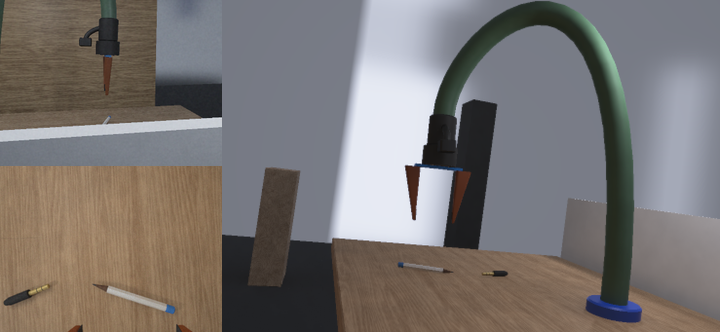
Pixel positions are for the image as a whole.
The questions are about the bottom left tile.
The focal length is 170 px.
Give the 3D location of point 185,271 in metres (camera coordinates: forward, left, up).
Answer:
(0.226, -0.101, -0.031)

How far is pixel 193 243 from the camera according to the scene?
226 mm

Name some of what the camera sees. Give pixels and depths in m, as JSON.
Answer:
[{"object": "plug", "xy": [24, 295], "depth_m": 0.240}, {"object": "pencil", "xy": [137, 298], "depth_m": 0.223}]

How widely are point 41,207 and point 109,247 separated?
0.383ft

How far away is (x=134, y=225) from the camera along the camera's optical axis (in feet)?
0.777

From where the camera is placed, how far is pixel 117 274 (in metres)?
0.237

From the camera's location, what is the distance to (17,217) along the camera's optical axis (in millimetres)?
259

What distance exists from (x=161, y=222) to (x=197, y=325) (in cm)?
14.6

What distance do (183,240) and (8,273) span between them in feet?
0.833

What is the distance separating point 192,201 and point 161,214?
0.044m

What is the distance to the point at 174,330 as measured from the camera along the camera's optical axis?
8.83 inches

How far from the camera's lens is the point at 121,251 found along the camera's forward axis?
238mm

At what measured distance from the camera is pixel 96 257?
0.242 meters

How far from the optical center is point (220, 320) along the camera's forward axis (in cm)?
21.7

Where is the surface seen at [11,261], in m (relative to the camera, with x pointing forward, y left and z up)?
(0.257, 0.143, -0.018)
